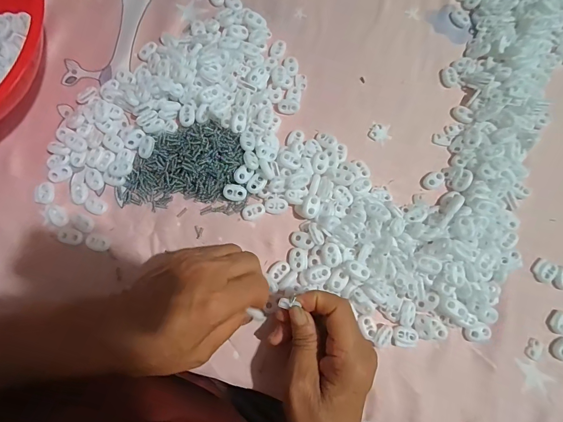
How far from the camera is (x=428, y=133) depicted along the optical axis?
1.179 feet

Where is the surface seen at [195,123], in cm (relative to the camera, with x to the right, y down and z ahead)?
(-8.8, -8.9, 32.7)

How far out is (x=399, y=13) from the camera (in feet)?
1.265

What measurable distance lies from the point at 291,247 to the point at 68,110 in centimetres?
26.6

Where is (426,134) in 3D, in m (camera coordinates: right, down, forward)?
(0.150, -0.080, 0.359)

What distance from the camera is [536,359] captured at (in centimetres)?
32.0

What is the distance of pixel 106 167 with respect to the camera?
12.22 inches

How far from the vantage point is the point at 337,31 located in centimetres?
37.6

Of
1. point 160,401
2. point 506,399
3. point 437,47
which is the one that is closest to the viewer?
point 160,401

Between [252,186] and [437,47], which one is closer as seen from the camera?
[252,186]

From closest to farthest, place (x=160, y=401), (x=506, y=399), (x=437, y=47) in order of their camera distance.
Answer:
(x=160, y=401) < (x=506, y=399) < (x=437, y=47)

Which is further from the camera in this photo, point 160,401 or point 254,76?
point 254,76

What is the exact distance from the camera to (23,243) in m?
0.290

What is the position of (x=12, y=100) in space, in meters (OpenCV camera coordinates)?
(-0.238, -0.097, 0.272)

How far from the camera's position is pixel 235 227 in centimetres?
31.9

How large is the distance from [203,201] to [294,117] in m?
0.132

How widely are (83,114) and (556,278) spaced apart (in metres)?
0.483

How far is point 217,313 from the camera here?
22.1 centimetres

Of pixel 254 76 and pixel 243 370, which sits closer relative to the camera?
pixel 243 370

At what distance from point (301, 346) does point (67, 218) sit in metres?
0.243

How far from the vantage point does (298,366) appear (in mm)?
247

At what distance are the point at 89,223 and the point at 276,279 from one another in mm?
185

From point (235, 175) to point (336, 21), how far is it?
0.718 feet
